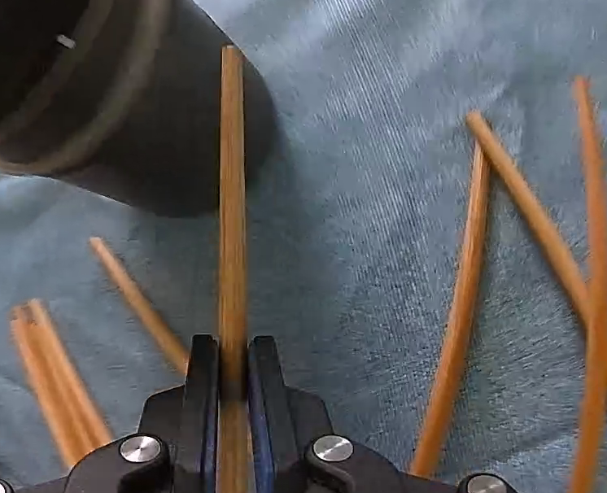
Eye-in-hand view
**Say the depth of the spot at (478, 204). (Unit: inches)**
About 5.9 inches.

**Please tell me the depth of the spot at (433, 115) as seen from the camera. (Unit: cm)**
About 16.5 centimetres.

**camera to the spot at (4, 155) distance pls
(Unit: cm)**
About 11.3 centimetres.

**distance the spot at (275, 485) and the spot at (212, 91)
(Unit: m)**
About 0.114 metres.

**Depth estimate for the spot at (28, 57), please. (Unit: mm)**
About 143 millimetres.

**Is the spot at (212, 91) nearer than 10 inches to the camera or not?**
Yes.

